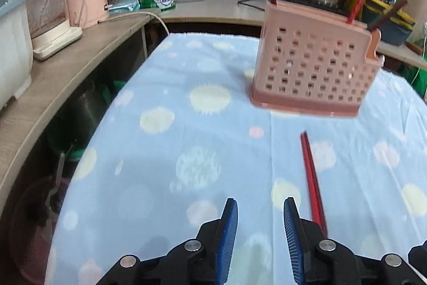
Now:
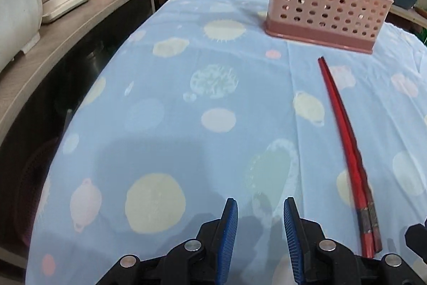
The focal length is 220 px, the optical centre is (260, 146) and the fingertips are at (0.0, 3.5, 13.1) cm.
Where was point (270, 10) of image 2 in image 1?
[256, 78]
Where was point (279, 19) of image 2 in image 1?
[264, 89]
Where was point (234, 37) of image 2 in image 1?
[219, 109]
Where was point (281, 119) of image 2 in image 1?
[259, 212]
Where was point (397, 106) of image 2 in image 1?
[375, 182]
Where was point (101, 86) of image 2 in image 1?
[92, 160]
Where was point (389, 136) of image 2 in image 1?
[362, 218]
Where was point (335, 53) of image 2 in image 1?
[319, 125]
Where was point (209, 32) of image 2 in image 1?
[194, 101]
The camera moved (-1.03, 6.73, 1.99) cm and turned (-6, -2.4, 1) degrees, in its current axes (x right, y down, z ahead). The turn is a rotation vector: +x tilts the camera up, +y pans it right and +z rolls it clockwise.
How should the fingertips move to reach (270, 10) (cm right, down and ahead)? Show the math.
Same point in image 1: (256, 78)
Lens distortion: too large to triangulate
Estimated depth ≈ 26.7 cm
Right of the camera ≈ 1.5 cm
Down from the camera ≈ -19.1 cm
From the fingertips = (right, down, depth) − fingertips = (1.5, -19.1, 26.7) − (0.0, 3.5, 13.1) = (1.5, -22.6, 13.6) cm
If I closed now, would that point be between the fingertips? no
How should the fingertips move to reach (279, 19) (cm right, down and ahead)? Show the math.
Same point in image 1: (264, 89)
Lens distortion: too large to triangulate
Estimated depth ≈ 26.8 cm
Right of the camera ≈ 2.8 cm
Down from the camera ≈ -17.7 cm
From the fingertips = (right, down, depth) − fingertips = (2.8, -17.7, 26.8) − (0.0, 3.5, 13.1) = (2.8, -21.2, 13.7) cm
If I closed now, would that point be between the fingertips? no
